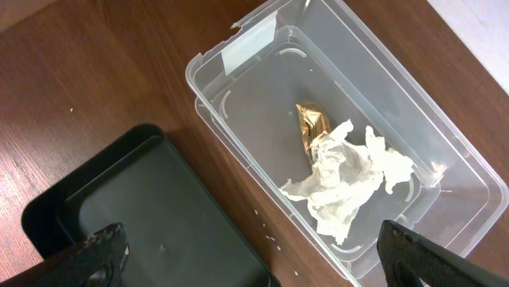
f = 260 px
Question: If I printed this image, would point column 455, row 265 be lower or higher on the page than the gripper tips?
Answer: lower

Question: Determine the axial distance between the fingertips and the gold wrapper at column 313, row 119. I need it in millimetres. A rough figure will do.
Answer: 242 millimetres

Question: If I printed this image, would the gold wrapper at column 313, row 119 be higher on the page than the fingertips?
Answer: yes

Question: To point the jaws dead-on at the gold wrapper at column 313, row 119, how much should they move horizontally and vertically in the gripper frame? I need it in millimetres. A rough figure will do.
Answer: 75 millimetres to the right, 46 millimetres down

